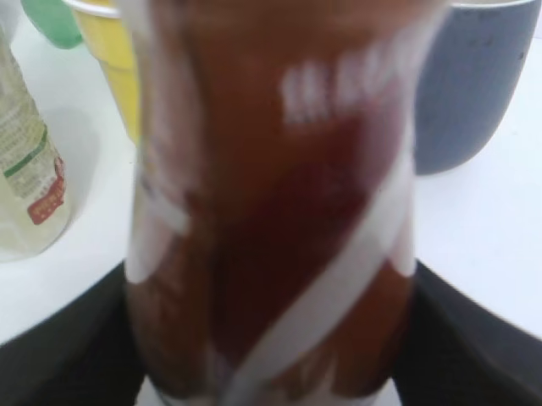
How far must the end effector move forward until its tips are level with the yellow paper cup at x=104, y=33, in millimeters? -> 67
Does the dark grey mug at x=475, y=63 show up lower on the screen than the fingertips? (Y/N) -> N.
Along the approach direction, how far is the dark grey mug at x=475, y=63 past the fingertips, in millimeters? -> 56
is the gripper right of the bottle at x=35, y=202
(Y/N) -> Y.
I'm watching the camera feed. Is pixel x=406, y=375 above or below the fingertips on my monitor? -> Below.
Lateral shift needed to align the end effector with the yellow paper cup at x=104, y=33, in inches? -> left 2.3
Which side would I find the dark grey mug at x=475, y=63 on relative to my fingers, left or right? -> right
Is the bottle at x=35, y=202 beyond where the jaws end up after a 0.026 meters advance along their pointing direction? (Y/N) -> Y.
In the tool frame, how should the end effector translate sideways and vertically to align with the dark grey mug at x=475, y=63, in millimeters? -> right 77 / up 51
